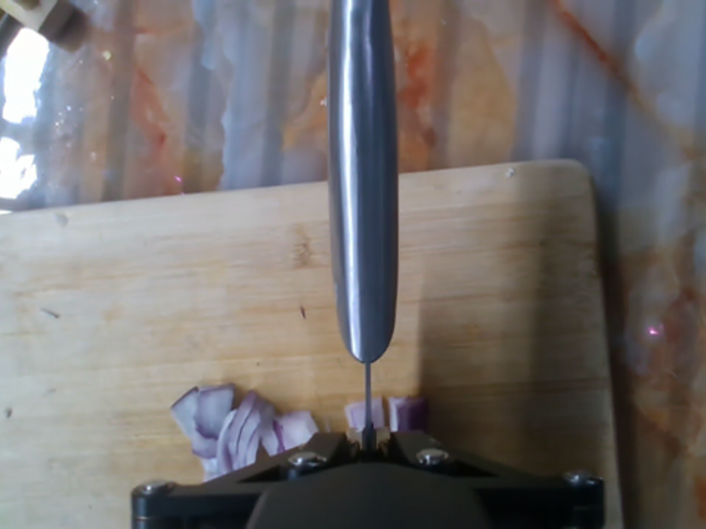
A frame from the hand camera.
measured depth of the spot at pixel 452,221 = 296 mm.
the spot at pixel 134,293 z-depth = 317 mm.
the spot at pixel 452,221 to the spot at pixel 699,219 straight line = 114 mm.
